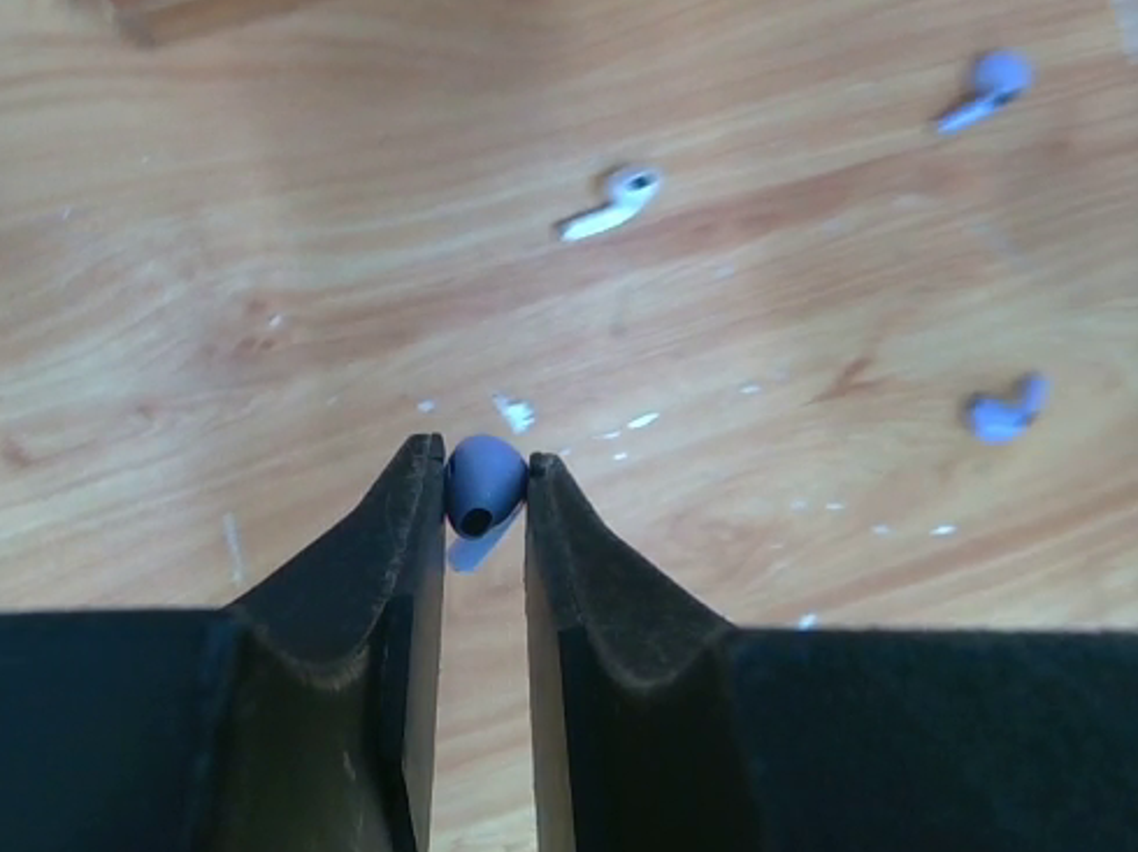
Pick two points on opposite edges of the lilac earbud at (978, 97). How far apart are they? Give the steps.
Actual size: about 3.4 cm
Edges: (942, 134), (1021, 55)
Size in pixels = sqrt((1021 - 942)^2 + (134 - 55)^2) = 112 px
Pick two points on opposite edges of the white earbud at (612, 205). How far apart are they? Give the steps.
Actual size: about 3.1 cm
Edges: (577, 241), (651, 167)
Size in pixels = sqrt((651 - 577)^2 + (241 - 167)^2) = 105 px
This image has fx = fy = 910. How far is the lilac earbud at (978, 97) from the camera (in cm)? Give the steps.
Depth = focal length * actual size / size in pixels = 910 * 3.4 / 112 = 27.6 cm
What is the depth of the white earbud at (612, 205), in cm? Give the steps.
Depth = focal length * actual size / size in pixels = 910 * 3.1 / 105 = 26.9 cm
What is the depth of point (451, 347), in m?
0.28
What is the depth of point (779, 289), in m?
0.30
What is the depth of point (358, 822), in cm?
6.2
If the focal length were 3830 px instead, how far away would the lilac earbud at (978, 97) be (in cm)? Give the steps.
Depth = focal length * actual size / size in pixels = 3830 * 3.4 / 112 = 116.3 cm
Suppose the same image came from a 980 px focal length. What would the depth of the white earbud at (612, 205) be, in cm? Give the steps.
Depth = focal length * actual size / size in pixels = 980 * 3.1 / 105 = 28.9 cm
